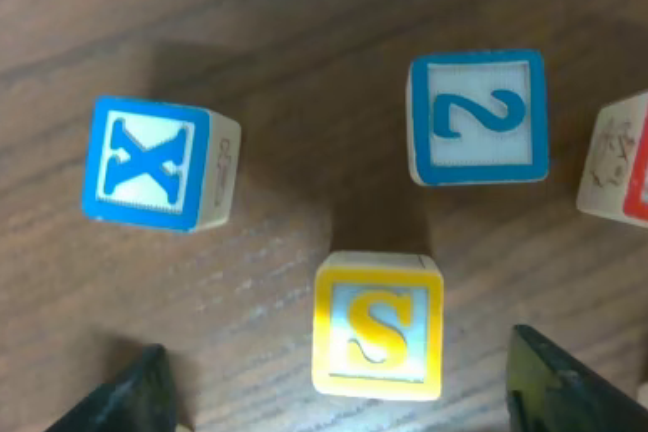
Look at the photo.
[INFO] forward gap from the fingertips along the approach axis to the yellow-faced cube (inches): 1.3
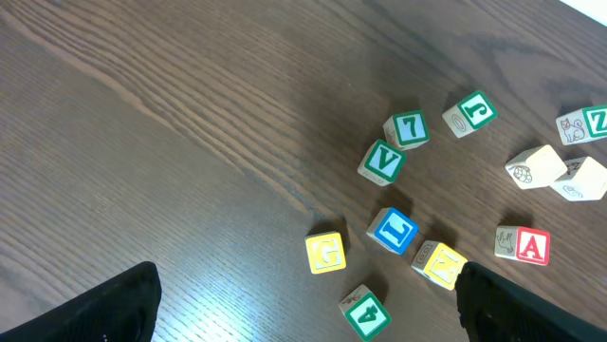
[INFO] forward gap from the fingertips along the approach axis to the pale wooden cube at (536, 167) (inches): 7.2
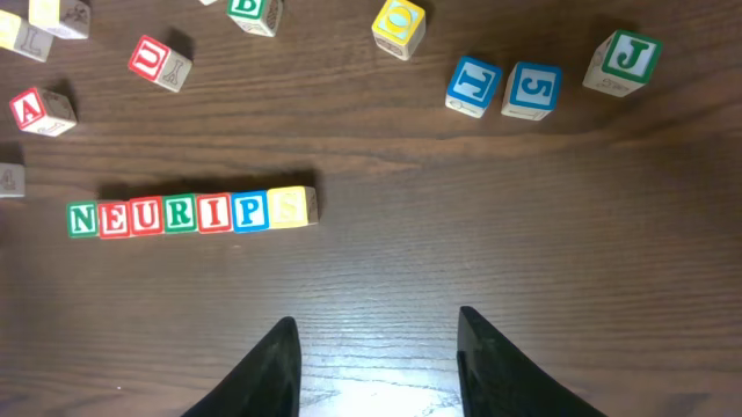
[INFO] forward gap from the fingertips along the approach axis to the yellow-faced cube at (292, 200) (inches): 7.4
